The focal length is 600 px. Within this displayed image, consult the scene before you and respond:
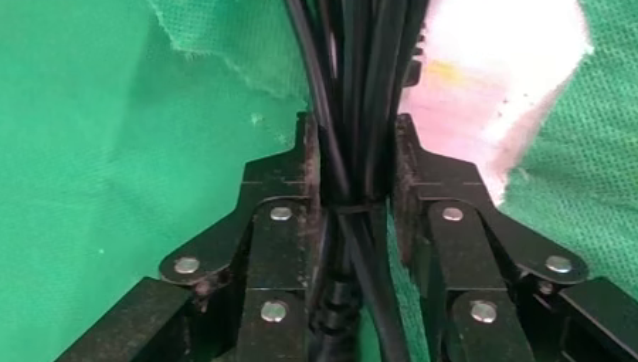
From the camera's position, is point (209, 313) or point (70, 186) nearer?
point (209, 313)

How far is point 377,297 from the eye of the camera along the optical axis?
0.152m

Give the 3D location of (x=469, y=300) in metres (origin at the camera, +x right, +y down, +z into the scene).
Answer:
(0.023, 0.018, 0.097)

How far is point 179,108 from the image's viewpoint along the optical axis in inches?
6.99

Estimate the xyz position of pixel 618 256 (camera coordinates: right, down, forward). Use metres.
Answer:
(0.074, 0.018, 0.156)

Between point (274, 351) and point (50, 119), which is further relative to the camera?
point (50, 119)

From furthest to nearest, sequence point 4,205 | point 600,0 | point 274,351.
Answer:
point 4,205 → point 600,0 → point 274,351

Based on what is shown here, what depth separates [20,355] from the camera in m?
0.210

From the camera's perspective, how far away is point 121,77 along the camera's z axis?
18.0 cm

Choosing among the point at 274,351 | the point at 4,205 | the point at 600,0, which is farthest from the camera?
the point at 4,205

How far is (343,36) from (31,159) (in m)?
0.112

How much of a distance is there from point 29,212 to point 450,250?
14.6 cm

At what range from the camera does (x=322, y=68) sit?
147 millimetres

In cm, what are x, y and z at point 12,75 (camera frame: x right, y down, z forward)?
(-9.6, -3.3, 18.7)

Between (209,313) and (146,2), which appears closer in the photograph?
(209,313)

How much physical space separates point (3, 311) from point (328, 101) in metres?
0.138

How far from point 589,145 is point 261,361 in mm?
102

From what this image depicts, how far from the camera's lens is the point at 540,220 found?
0.524 feet

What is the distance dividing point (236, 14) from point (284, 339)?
0.336 feet

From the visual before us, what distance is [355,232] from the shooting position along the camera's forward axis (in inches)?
5.95

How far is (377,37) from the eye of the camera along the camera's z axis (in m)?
0.140

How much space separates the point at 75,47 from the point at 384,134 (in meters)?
0.100

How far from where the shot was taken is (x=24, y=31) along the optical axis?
0.183 metres
